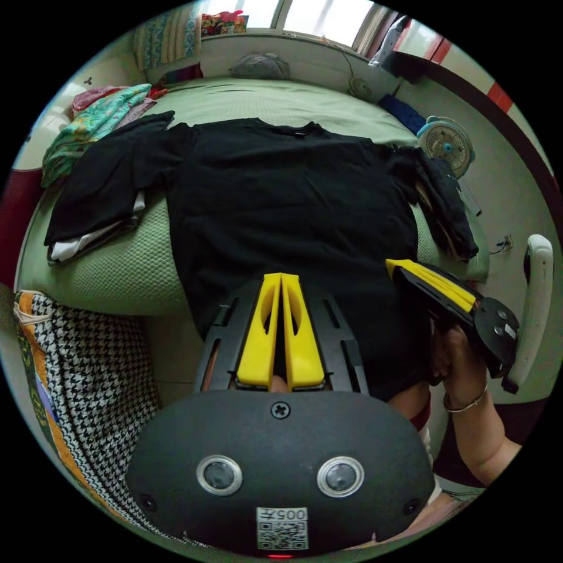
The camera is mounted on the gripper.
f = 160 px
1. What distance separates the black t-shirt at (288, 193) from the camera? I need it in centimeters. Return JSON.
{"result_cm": 25.3}
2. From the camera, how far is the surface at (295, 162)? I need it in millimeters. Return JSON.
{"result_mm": 275}
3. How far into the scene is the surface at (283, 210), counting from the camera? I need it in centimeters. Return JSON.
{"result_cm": 24.5}
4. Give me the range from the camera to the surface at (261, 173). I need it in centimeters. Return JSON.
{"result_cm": 25.5}
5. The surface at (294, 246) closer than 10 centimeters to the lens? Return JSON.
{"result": false}
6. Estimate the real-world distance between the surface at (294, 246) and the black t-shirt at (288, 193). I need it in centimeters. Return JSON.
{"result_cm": 10.0}
